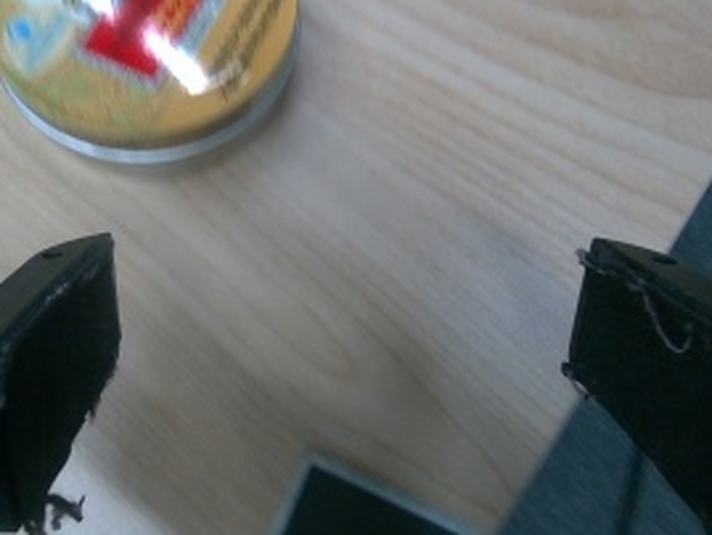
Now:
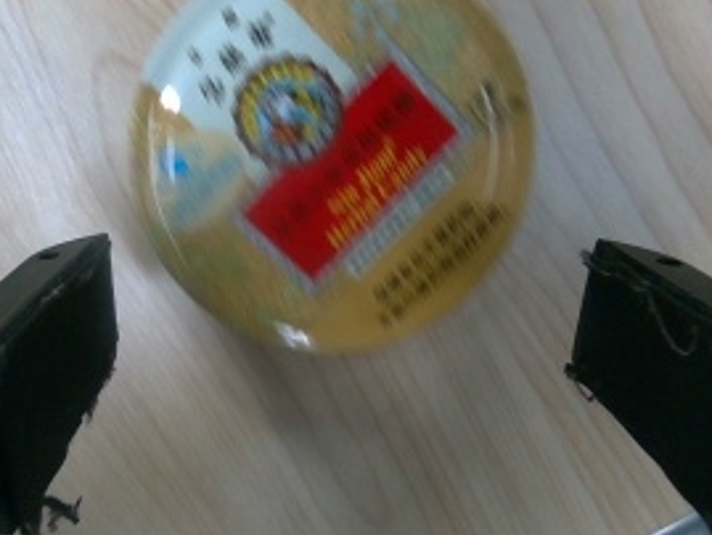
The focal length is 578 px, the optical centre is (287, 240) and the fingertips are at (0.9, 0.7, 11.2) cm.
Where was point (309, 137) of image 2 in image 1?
out of view
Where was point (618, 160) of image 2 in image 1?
[392, 3]
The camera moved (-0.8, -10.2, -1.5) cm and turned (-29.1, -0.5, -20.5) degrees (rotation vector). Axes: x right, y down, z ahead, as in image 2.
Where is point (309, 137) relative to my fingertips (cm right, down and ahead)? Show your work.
Match in image 1: out of view, so can't triangulate
Estimated depth ≈ 9.7 cm
Right of the camera = (x - centre x) · depth / focal length = (309 - 287) · 9.7 / 578 = 0.4 cm
Down from the camera = (y - centre y) · depth / focal length = (137 - 240) · 9.7 / 578 = -1.7 cm
Offset = (right, down, depth) - fingertips = (0.4, -1.7, 9.7) - (0.9, 0.7, 11.2) = (-0.5, -2.4, -1.5) cm
Would closing now pinch that exact spot? no
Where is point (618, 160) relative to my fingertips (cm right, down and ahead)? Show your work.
Match in image 1: (392, 3)
Lens distortion: small
Without the rotation = (392, 3) rotated by (29.1, 0.5, 20.5) degrees = (623, -382)
Disparity in y = -382 - 160 = -542 px
Pixels from centre = -382 - 240 = -622 px
Depth = (focal length · move down - pixels from centre · move ahead) / disparity = (578 · (-10.2) - (-622) · (-1.5)) / (-542) = (-5895.6 - 933) / (-542) = -6828.6 / (-542) = 12.6 cm
Right of the camera = (x - centre x) · depth / focal length = (618 - 287) · 12.6 / 578 = 7.2 cm
Down from the camera = (y - centre y) · depth / focal length = (160 - 240) · 12.6 / 578 = -1.7 cm
Offset = (right, down, depth) - fingertips = (7.2, -1.7, 12.6) - (0.9, 0.7, 11.2) = (6.3, -2.4, 1.4) cm
Would closing now pinch that exact spot? no
